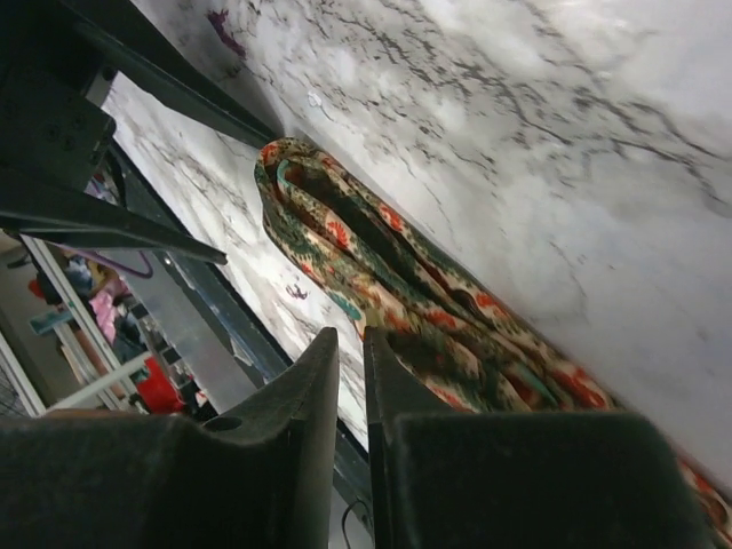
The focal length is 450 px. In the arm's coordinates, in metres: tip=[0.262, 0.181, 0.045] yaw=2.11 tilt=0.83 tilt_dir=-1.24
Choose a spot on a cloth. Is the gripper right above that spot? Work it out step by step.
Cloth: at (392, 280)
Where the gripper would land: (367, 324)
Gap right in the image ≈ 0.004 m
Gap up in the image ≈ 0.017 m
Image right, in the arm's axes = (cos(yaw), sin(yaw)) = (cos(2.11), sin(2.11)) = (-0.513, 0.858)
Image up, in the arm's axes = (-sin(yaw), cos(yaw)) = (-0.858, -0.513)
Move = gap right × image right + gap up × image up = 0.004 × (-0.513, 0.858) + 0.017 × (-0.858, -0.513) = (-0.017, -0.005) m
New position = tip + move = (0.262, 0.181) + (-0.017, -0.005) = (0.245, 0.176) m
Distance to move = √((-0.017)² + (-0.005)²) = 0.018 m
Lined up (within 0.02 m)? 0.018 < 0.02, so yes
